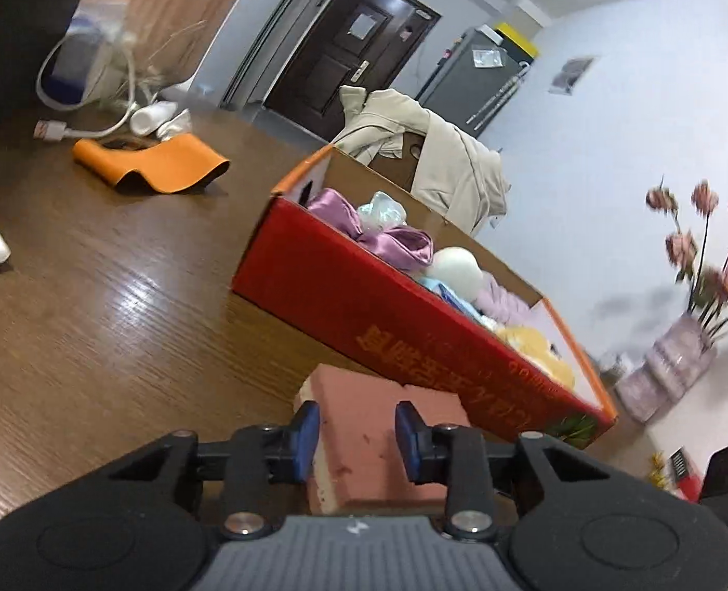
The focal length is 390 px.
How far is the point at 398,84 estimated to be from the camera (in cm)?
399.7

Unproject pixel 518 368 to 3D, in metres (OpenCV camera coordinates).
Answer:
(0.104, 0.048, 0.242)

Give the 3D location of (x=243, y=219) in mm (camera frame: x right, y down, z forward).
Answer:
(-99, -64, 308)

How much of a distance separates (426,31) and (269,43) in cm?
177.5

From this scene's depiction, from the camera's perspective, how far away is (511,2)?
286.4cm

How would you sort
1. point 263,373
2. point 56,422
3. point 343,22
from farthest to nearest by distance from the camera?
point 343,22, point 263,373, point 56,422

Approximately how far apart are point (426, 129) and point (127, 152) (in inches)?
36.46

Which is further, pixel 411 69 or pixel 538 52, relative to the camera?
pixel 411 69

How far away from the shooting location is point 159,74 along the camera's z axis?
1.175ft

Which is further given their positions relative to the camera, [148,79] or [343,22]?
[343,22]

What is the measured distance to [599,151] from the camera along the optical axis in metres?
1.292

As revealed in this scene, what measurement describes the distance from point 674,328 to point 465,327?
691 millimetres

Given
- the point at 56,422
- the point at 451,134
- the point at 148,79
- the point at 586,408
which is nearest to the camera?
the point at 56,422

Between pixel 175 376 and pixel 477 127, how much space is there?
301.5cm

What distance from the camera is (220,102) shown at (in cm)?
296.6

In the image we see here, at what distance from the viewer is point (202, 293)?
0.702 feet

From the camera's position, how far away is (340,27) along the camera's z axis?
3660mm

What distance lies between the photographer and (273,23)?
2.806 metres

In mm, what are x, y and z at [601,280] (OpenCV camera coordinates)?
(726, -53, 1030)

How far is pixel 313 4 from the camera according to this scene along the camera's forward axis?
3238mm

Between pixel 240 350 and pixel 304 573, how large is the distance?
165 mm

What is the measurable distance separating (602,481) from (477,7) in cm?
486.5
